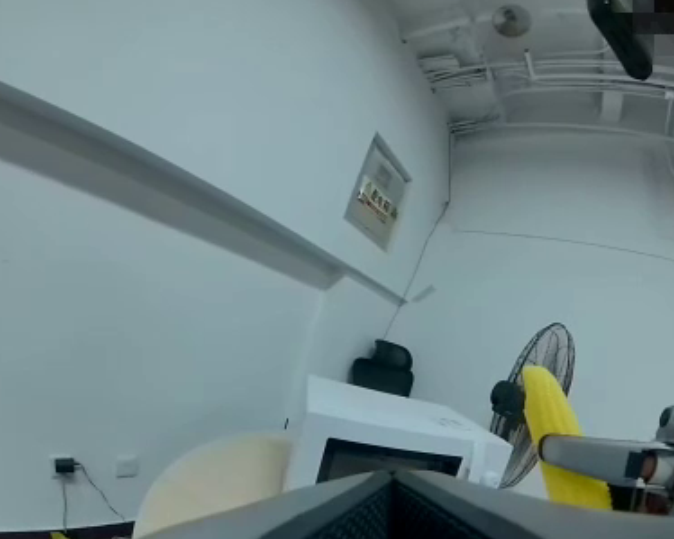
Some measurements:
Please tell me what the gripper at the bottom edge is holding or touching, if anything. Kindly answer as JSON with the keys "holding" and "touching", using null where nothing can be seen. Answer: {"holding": null, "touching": null}
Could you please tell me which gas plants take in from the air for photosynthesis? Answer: Plants take in carbon dioxide for photosynthesis.
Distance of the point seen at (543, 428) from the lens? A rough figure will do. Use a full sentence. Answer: The estimated depth of the point seen at (543, 428) from the camera is 0.16m.
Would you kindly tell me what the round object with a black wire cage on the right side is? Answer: It is an electric fan.
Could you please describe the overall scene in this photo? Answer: The photo shows an indoor room with plain white walls, seen from a low, tilted angle, with pipes and cables running along the ceiling. A white appliance with a dark front panel stands near the bottom, with a black chair back behind it and a fan to the right. A picture or sign hangs high on the wall, and parts of robotic equipment are visible at the edges.
